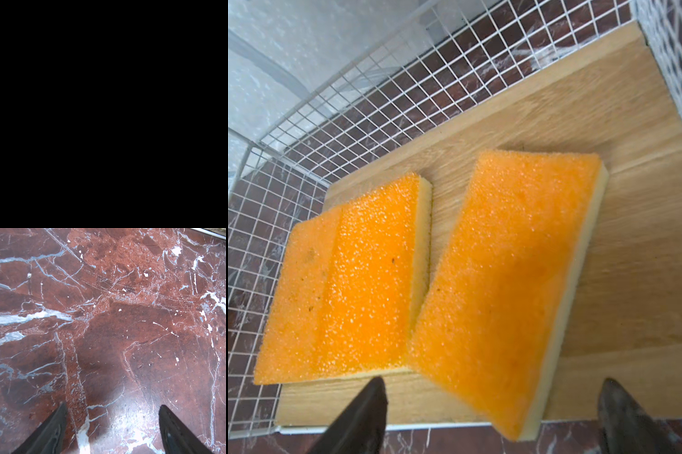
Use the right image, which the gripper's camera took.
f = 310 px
In reality, the crooked sponge @ (512, 281) is 71 millimeters wide.
The crooked sponge @ (512, 281) sits 142 millimeters from the camera.
The depth at the shelf @ (654, 224) is 136 millimeters.
